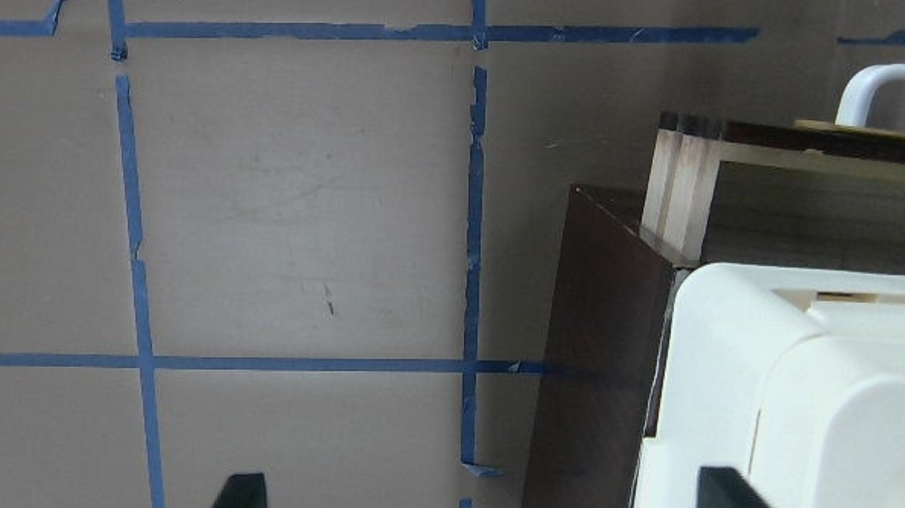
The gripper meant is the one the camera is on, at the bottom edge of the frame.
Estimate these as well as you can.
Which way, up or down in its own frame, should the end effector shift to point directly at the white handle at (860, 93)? up
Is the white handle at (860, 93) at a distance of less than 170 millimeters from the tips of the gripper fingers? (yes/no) no
